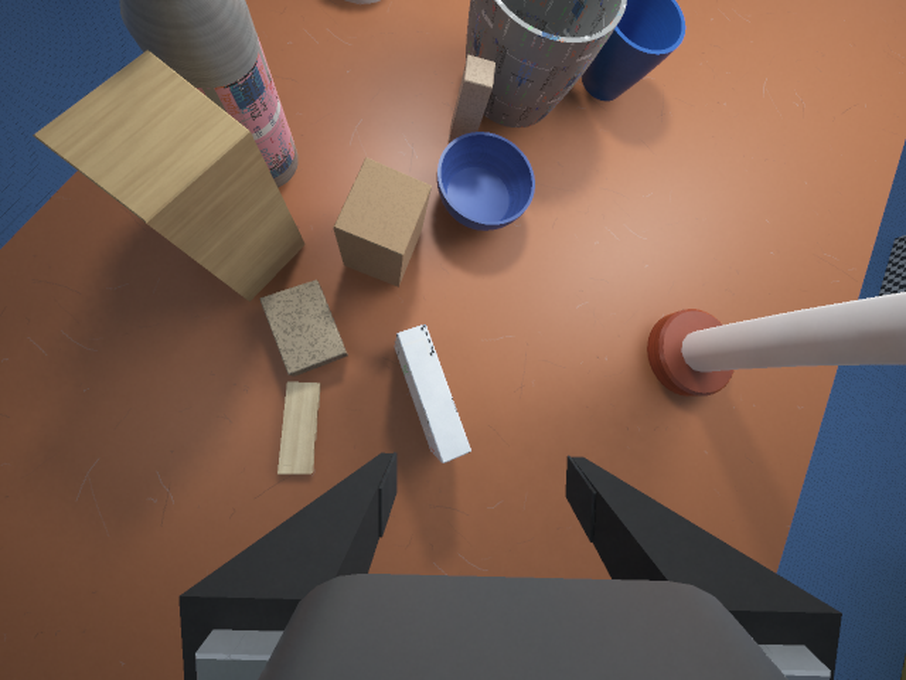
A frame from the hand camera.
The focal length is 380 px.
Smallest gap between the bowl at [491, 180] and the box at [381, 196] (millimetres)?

Approximately 21 millimetres.

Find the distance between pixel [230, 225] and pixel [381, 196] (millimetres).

Approximately 105 millimetres.

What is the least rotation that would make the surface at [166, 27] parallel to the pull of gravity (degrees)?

Approximately 28 deg.

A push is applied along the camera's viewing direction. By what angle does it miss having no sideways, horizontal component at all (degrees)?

Approximately 14 deg.

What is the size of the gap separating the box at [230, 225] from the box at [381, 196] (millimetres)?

Approximately 39 millimetres.

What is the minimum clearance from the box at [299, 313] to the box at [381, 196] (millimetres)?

Approximately 29 millimetres.

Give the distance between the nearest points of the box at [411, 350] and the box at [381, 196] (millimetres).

Approximately 52 millimetres.

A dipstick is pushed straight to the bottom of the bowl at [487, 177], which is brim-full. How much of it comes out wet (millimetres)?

Approximately 33 millimetres.

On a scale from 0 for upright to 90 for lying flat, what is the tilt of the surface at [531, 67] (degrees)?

Approximately 3 deg.

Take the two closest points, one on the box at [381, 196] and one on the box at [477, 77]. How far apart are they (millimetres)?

Approximately 97 millimetres.

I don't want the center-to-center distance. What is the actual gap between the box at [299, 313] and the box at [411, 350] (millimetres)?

Approximately 42 millimetres.

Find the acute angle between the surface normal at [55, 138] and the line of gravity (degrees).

Approximately 0 deg.

